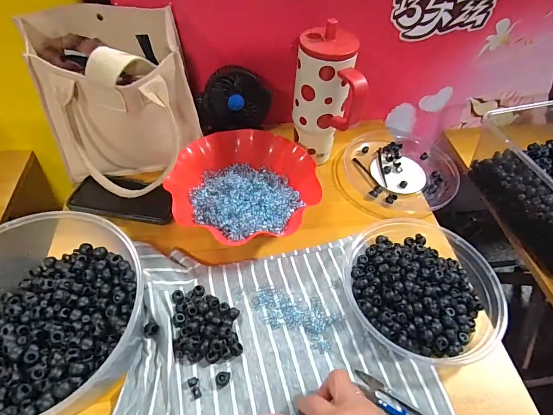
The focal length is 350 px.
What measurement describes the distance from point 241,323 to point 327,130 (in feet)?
1.09

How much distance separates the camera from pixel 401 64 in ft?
2.13

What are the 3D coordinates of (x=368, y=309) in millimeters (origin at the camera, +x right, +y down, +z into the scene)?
(114, 127, 431)

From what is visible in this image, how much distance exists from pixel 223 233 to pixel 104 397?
232 millimetres

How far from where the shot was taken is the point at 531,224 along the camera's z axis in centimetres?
56.1

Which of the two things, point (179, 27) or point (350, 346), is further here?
point (179, 27)

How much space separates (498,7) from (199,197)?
603 mm

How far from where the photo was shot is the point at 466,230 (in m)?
1.25

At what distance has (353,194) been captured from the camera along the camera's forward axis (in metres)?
0.60

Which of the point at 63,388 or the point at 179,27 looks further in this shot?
the point at 179,27

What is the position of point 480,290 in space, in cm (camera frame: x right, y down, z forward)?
(28.0, 11.4, 47.8)

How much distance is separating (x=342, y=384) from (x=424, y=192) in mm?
387

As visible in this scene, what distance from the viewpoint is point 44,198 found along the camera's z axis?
715 millimetres

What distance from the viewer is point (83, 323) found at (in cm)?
40.0

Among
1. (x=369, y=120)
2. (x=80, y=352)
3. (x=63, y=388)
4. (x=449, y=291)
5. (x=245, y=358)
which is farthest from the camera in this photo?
(x=369, y=120)

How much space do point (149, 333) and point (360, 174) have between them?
1.394ft

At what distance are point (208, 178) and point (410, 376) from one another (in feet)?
1.32

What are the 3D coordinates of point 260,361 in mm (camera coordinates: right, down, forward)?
(-19, 184, 418)

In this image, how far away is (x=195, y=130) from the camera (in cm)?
56.6

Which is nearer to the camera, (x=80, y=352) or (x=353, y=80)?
(x=80, y=352)

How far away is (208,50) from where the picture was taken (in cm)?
57.8

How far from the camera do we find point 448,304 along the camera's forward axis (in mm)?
446

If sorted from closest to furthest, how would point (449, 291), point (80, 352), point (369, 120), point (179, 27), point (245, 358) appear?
point (80, 352)
point (245, 358)
point (449, 291)
point (179, 27)
point (369, 120)
